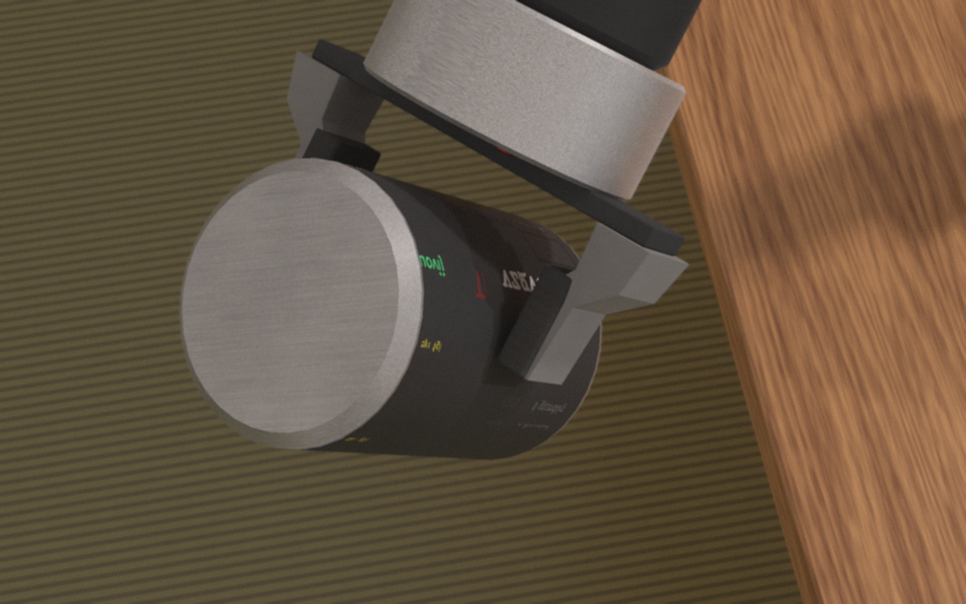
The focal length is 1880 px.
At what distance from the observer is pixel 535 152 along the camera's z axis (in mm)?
471

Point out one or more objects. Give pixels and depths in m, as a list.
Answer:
- can [370, 317]: 0.459 m

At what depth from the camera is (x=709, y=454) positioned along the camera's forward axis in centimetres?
161.7

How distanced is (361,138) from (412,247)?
92 mm

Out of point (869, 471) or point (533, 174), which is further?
point (869, 471)

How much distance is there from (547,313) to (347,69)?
0.096 m

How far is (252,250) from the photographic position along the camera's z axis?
478 millimetres

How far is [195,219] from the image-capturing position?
1730mm

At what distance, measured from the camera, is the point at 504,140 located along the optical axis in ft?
1.542

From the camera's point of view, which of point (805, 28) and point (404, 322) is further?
point (805, 28)

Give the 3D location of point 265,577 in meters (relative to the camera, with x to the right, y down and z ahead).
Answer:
(-0.181, 0.228, 1.559)

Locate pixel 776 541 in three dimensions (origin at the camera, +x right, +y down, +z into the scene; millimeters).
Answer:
(246, 201, 1577)

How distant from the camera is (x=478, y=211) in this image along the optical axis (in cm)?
51.3

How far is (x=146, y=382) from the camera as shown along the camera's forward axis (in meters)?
1.647

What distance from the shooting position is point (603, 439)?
162.3 centimetres

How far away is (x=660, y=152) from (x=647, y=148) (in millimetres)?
1287

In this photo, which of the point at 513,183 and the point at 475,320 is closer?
the point at 475,320

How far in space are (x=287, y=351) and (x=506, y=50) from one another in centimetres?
9.3
